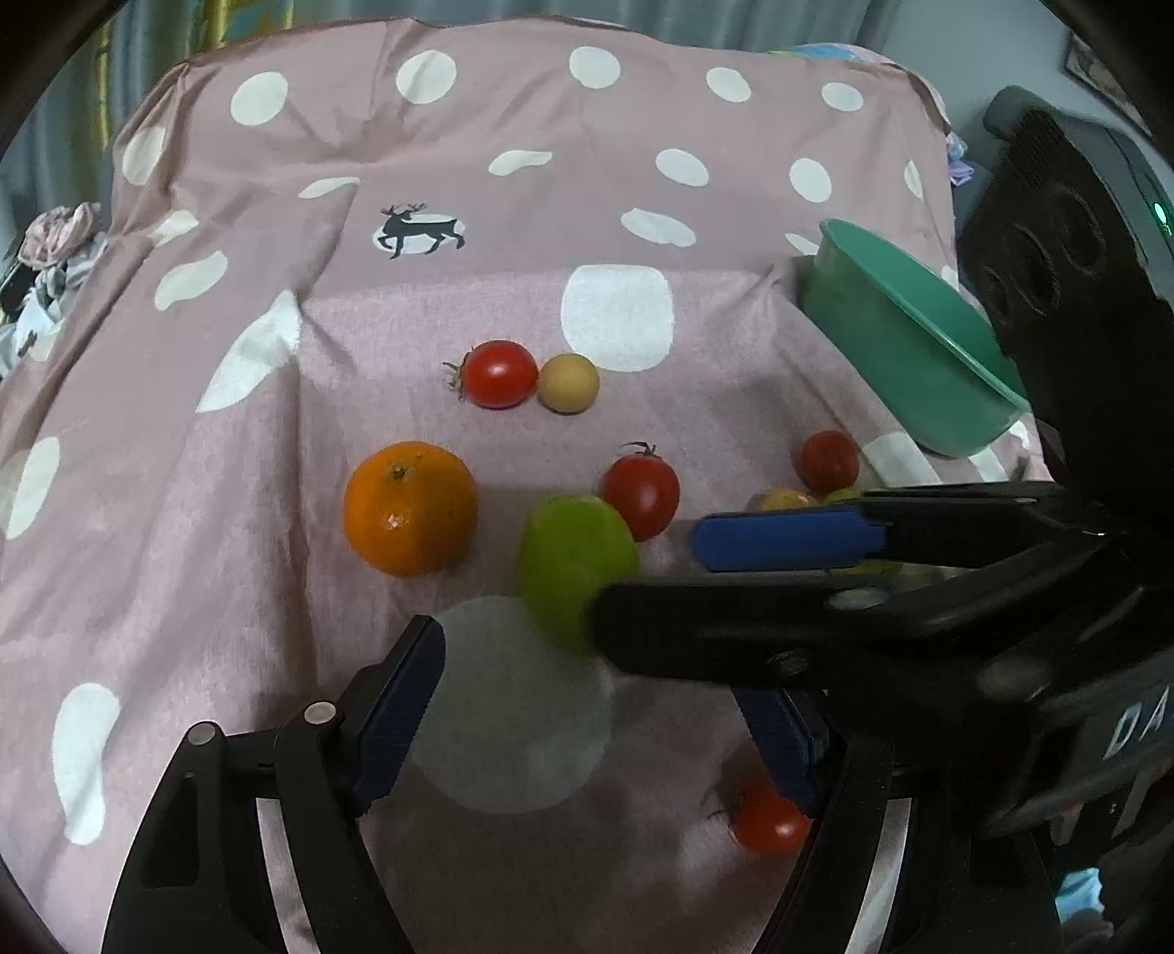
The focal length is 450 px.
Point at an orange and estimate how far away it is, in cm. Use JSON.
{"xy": [409, 501], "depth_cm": 12.1}
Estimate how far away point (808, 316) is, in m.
0.254
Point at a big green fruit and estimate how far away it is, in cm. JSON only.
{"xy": [577, 544], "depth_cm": 12.4}
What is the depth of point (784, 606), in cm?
6.1
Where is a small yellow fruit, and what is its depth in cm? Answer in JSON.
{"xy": [569, 382], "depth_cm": 18.2}
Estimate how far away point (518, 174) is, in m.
0.355
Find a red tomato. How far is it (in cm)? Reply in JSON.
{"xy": [637, 485], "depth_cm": 15.3}
